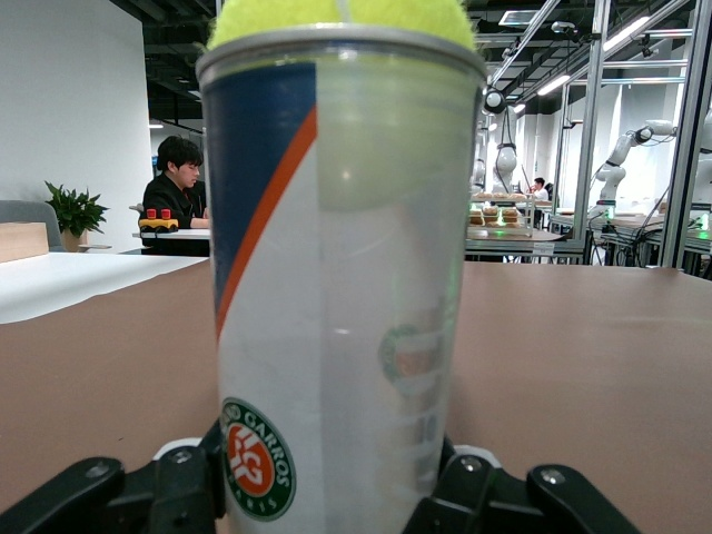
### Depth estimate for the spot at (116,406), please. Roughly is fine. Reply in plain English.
I'd estimate 364 mm.

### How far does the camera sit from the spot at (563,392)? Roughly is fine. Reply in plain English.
401 mm.

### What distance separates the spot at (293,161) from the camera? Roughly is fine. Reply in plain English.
About 79 mm from the camera.

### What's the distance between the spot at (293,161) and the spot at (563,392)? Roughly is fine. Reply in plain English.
roughly 403 mm

